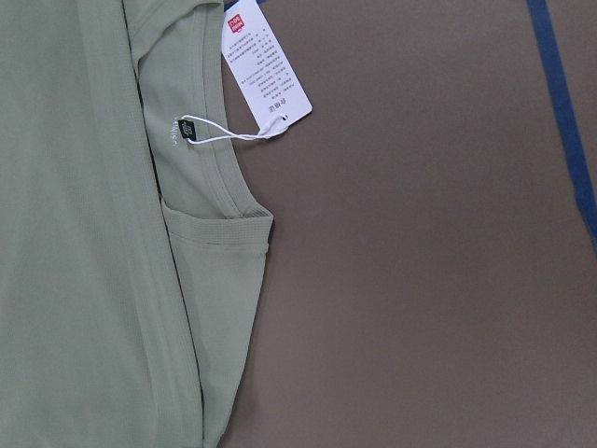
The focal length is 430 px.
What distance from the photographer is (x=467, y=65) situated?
0.868 feet

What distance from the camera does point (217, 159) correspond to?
0.315m

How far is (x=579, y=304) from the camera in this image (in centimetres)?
24.7

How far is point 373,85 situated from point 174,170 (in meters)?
0.157

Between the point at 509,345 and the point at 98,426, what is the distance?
31.8 centimetres

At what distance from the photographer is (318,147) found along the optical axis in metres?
0.294

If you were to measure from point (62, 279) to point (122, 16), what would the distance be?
8.63 inches

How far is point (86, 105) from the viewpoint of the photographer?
1.149ft

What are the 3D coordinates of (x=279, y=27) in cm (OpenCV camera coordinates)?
(-1.4, -13.6, 30.1)

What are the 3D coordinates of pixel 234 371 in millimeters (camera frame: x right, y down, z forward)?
(-47, 108, 311)

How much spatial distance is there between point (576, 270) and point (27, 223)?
414mm

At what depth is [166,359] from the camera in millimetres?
327

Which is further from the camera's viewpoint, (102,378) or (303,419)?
(102,378)

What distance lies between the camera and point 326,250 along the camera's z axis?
11.54 inches

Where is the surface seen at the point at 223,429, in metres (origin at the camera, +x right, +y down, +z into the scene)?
(-0.055, 0.150, 0.312)

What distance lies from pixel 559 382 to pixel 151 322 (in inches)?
10.92

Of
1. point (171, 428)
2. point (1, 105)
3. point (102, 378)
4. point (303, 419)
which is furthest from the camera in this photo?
point (1, 105)

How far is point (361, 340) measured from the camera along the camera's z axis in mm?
286

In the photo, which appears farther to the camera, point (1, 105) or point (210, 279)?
point (1, 105)

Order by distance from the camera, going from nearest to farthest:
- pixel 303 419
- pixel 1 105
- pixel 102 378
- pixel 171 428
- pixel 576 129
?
pixel 576 129 < pixel 303 419 < pixel 171 428 < pixel 102 378 < pixel 1 105

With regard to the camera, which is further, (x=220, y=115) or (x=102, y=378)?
(x=102, y=378)

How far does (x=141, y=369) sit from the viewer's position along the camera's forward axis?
0.338m

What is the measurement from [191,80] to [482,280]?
245mm
